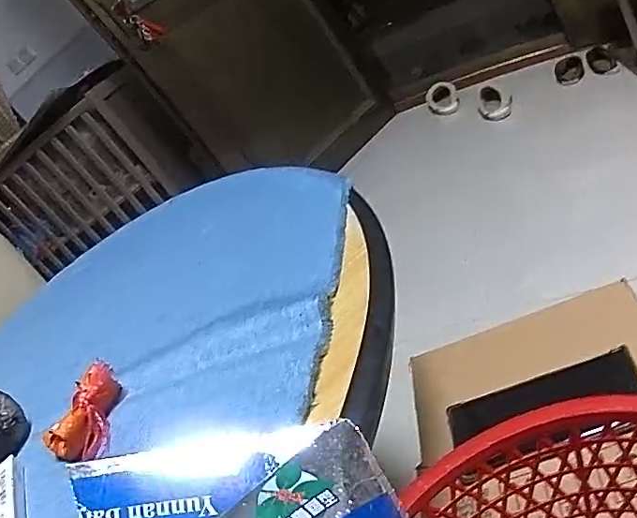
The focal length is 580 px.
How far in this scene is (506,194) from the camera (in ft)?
5.362

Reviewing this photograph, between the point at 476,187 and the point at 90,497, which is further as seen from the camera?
the point at 476,187

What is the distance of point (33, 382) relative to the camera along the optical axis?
1.801 feet

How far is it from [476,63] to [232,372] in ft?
8.551

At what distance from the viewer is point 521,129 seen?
75.78 inches

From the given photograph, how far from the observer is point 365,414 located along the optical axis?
0.261 m

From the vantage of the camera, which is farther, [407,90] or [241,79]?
[407,90]

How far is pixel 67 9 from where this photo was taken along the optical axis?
2458 millimetres

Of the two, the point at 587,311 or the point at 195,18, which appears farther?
the point at 195,18

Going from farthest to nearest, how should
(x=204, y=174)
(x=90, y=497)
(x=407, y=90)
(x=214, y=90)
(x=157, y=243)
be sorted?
(x=407, y=90) → (x=204, y=174) → (x=214, y=90) → (x=157, y=243) → (x=90, y=497)

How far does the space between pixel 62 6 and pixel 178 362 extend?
270.0 cm

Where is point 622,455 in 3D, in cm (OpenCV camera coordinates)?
(15.4, 8.4, 24.7)

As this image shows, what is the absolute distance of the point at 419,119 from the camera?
245.9 cm

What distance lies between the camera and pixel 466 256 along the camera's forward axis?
1.481 meters

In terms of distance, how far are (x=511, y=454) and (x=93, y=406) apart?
0.915 feet

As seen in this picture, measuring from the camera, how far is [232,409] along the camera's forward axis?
0.309 metres

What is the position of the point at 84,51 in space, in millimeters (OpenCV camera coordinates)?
(-1081, -1109, 2595)

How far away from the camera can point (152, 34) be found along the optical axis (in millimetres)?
1790

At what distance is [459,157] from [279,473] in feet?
6.415

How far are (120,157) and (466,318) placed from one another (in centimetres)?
152.4

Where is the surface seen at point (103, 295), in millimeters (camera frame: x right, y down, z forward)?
(-243, 34, 629)

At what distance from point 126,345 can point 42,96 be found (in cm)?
277.8

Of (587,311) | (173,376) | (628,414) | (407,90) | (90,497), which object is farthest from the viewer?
(407,90)
